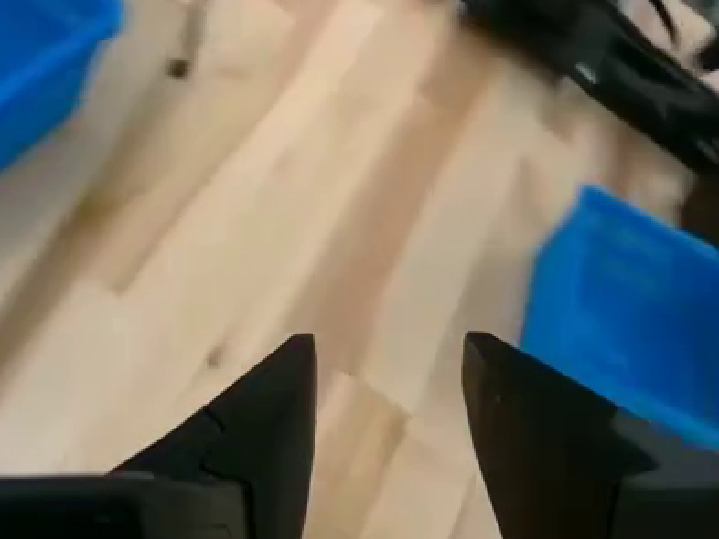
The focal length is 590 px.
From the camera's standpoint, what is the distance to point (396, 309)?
13.01 inches

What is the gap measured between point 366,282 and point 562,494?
25.9cm

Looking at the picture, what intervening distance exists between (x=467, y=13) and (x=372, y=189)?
18.2cm

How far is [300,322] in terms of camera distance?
307 mm

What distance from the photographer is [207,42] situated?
344mm

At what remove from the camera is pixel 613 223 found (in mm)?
350

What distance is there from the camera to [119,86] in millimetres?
264

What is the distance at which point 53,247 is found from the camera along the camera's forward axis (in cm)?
27.1

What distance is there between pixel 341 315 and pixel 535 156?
0.194m

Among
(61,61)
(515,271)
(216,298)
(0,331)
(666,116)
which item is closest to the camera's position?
(61,61)

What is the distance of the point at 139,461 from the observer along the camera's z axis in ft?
0.207

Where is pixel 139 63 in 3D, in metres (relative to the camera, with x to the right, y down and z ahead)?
(-0.103, -0.097, 0.272)

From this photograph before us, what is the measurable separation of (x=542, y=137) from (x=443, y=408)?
0.214m

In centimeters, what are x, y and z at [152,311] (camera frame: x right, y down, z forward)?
(-9.9, 2.0, 27.9)

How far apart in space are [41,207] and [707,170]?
456 mm

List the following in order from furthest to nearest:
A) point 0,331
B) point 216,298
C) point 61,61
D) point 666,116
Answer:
point 666,116 > point 216,298 > point 0,331 > point 61,61

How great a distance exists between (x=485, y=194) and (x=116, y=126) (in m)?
0.229

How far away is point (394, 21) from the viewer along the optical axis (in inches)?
16.10

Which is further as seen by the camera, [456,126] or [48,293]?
[456,126]

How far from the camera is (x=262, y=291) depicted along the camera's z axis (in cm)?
30.4

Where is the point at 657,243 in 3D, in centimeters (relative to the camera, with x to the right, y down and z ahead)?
(17.6, -1.5, 35.7)

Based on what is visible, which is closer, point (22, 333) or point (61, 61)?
point (61, 61)
